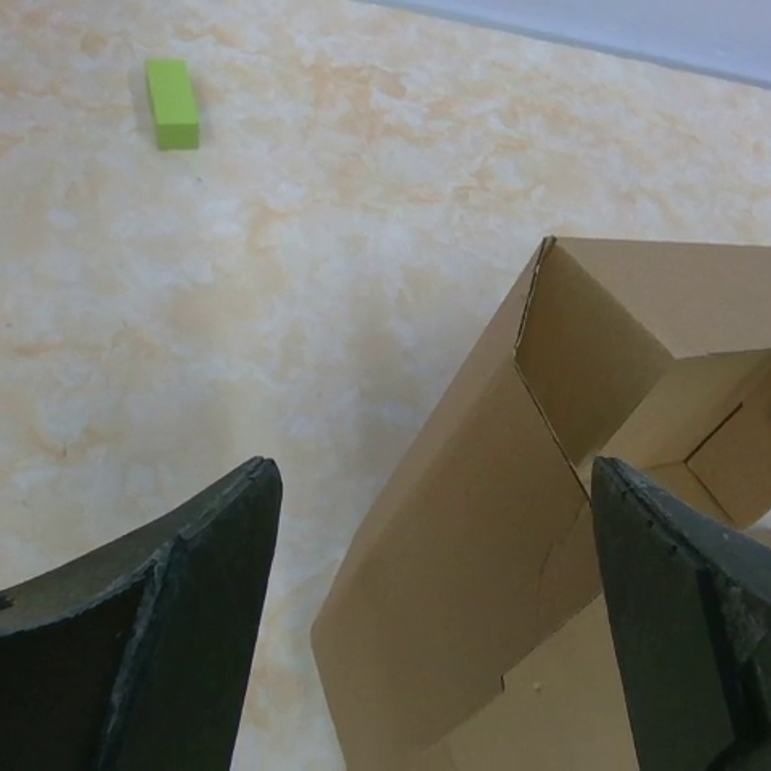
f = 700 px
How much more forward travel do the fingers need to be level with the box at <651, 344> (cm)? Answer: 4.6 cm
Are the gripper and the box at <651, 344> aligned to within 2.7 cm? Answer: no
